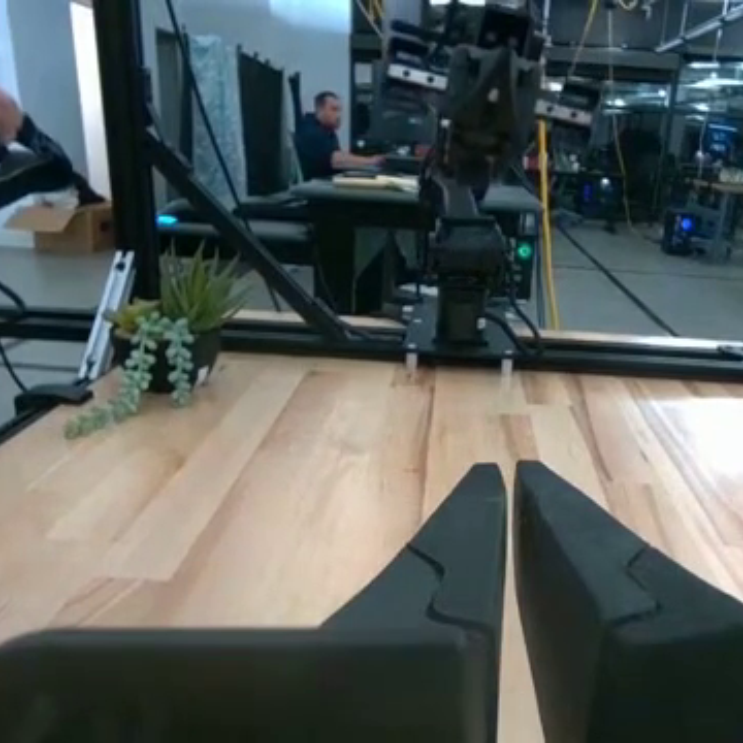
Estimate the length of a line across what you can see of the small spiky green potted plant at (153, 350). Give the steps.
Actual span ≈ 8.9 cm
Opposite edges: (114, 331), (205, 376)
Span in pixels = √((205 − 114)² + (376 − 331)²) = 102 px
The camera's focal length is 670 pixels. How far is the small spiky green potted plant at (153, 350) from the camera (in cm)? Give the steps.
Depth = focal length × actual span / span in pixels = 670 × 8.9 / 102 = 58.5 cm
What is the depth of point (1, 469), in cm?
48.4
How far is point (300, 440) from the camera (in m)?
0.557
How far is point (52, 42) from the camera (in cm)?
518.0
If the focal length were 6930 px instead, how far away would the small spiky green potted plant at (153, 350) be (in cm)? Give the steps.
Depth = focal length × actual span / span in pixels = 6930 × 8.9 / 102 = 604.7 cm
